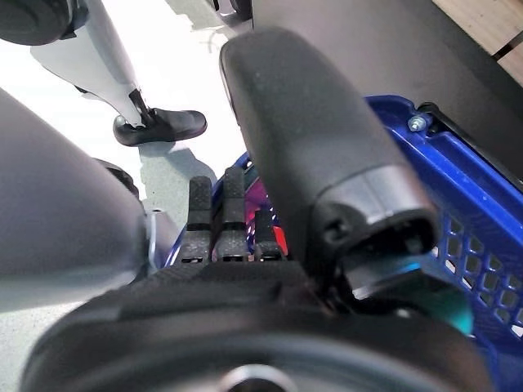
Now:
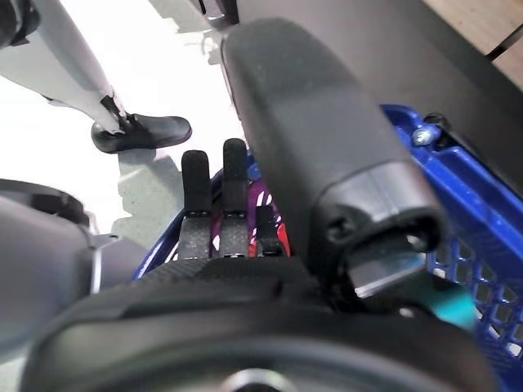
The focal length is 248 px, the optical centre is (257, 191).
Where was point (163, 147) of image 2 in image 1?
[182, 140]
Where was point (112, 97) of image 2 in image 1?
[139, 91]
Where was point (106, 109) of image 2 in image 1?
[132, 103]
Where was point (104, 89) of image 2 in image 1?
[134, 83]
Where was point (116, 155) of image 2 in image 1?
[136, 148]
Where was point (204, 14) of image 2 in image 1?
[217, 10]
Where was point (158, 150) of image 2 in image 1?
[176, 142]
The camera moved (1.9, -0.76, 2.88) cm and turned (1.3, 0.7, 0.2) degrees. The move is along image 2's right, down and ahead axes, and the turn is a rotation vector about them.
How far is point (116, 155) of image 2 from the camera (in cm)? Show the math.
Same point in image 1: (136, 148)
Lens distortion: small
Without the rotation = (136, 148) rotated by (-1.3, -0.7, -0.2) degrees = (133, 154)
Disparity in x = 133 - 116 = 17 px
Pixels from centre = 133 - 257 = -124 px
Depth = (focal length * move right - pixels from centre * move ahead) / disparity = (248 * 1.9 - (-124) * 2.88) / 17 = (471.2 - (-357.12)) / 17 = 828.32 / 17 = 48.7 cm
